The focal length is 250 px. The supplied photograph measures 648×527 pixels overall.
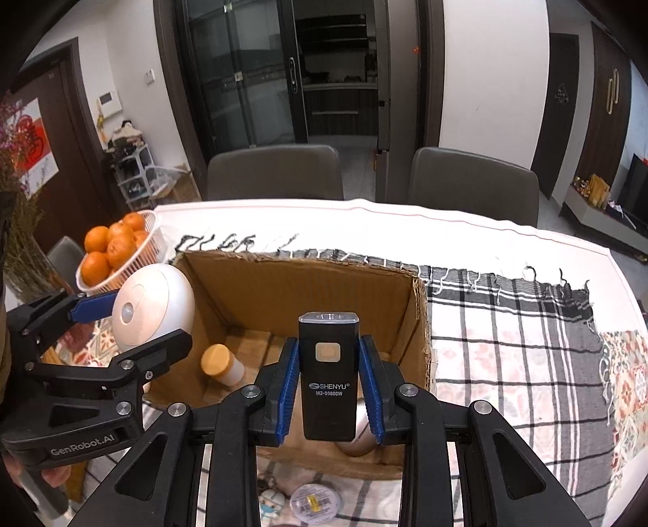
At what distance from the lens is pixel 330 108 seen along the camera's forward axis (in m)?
2.614

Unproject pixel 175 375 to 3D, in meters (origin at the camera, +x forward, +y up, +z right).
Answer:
(0.215, -0.102, -0.162)

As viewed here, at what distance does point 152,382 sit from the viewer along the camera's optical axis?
0.595ft

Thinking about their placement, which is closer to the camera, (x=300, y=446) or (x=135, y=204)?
(x=300, y=446)

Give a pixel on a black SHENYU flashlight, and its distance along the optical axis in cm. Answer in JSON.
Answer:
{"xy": [329, 373], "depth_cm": 11.4}

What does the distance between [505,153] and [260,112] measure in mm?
1405

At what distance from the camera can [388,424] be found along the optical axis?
0.065 meters

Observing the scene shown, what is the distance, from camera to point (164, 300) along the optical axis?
12.4 centimetres

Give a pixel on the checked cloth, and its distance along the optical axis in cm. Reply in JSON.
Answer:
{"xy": [506, 324], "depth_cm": 30.0}

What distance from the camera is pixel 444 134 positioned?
3.301 ft

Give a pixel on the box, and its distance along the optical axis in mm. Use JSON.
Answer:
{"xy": [284, 276], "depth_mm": 220}

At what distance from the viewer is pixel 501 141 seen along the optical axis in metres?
0.920

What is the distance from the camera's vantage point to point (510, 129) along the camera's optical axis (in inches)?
33.50

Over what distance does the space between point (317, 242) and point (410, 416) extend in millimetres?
400

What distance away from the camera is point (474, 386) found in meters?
0.253

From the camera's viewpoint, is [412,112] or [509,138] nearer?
[509,138]

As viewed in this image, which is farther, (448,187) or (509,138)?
(509,138)

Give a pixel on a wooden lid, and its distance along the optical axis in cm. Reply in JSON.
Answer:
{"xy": [221, 365], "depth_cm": 24.8}

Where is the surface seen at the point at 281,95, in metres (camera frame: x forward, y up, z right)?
(1.107, 1.032, -0.260)

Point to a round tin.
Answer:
(316, 503)

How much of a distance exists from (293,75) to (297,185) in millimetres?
965

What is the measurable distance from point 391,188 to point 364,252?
1.336 meters
